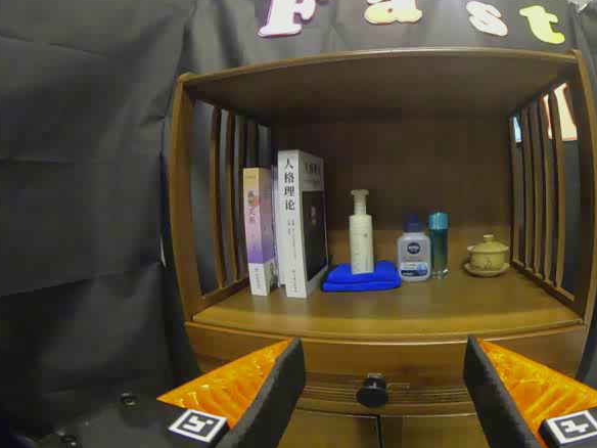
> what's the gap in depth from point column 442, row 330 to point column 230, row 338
6.9 cm
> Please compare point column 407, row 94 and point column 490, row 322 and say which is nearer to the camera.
point column 490, row 322
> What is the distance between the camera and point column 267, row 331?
41.6 cm
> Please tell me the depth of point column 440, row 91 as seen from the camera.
46.1 cm
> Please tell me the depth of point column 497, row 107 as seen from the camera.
52.0 cm
